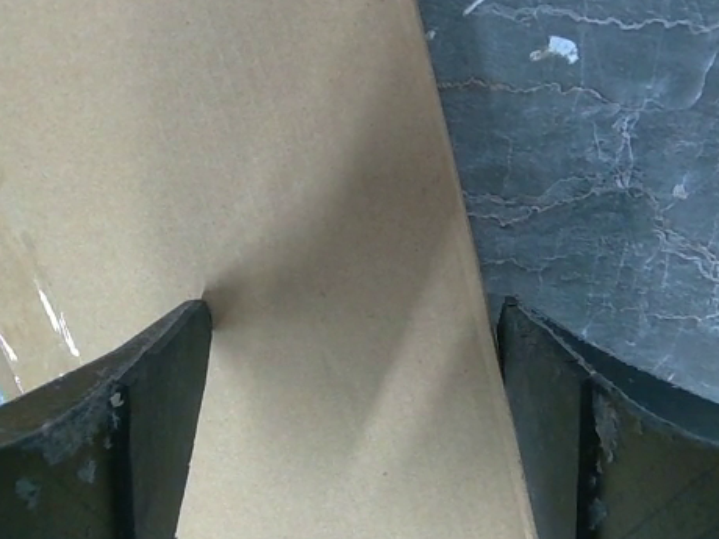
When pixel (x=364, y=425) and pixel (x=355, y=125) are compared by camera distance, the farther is pixel (x=364, y=425).
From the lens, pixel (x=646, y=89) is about 14.3 centimetres away.
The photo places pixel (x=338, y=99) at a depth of 13.0 centimetres.
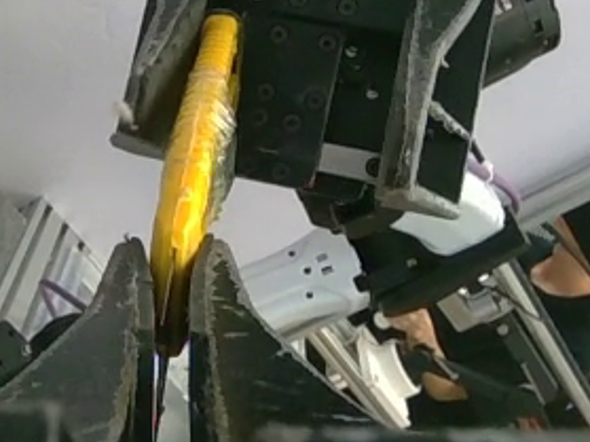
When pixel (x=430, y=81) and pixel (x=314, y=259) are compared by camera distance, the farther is pixel (x=314, y=259).
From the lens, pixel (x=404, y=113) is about 18.3 centimetres away.
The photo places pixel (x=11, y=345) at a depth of 73.8 centimetres.
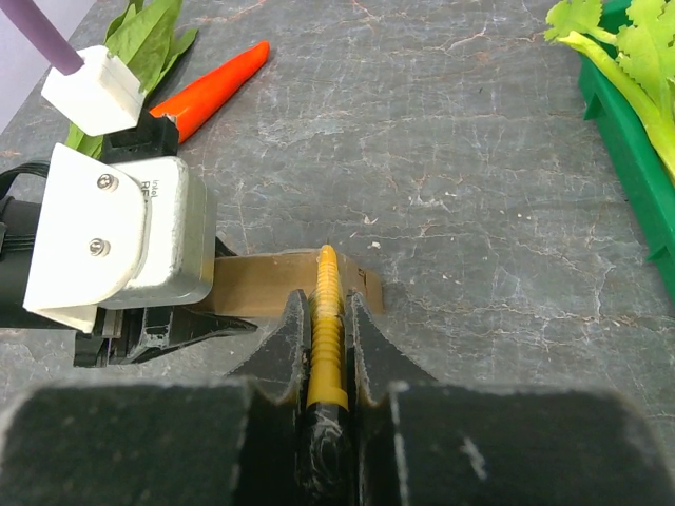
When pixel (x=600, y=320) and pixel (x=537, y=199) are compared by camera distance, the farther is pixel (x=537, y=199).
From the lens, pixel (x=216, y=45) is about 51.9 centimetres away.
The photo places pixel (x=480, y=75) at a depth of 38.5 centimetres.
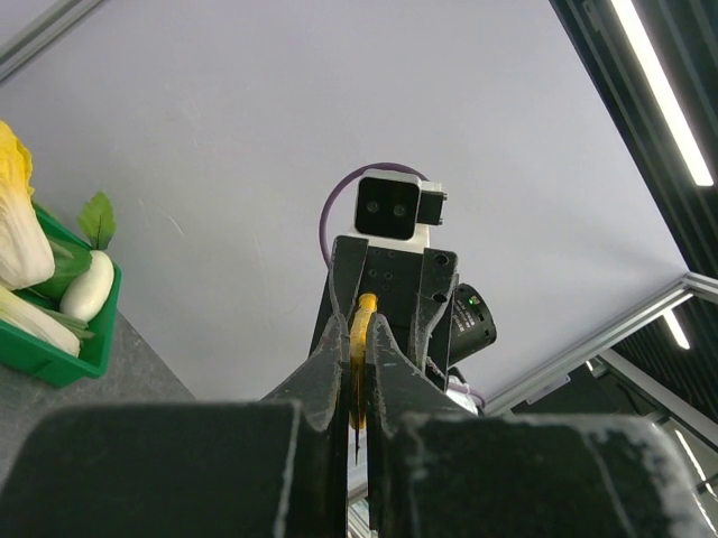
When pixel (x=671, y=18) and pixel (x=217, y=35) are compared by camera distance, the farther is pixel (x=671, y=18).
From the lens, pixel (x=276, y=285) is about 83.8 centimetres away.
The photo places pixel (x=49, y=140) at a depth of 75.3 centimetres.
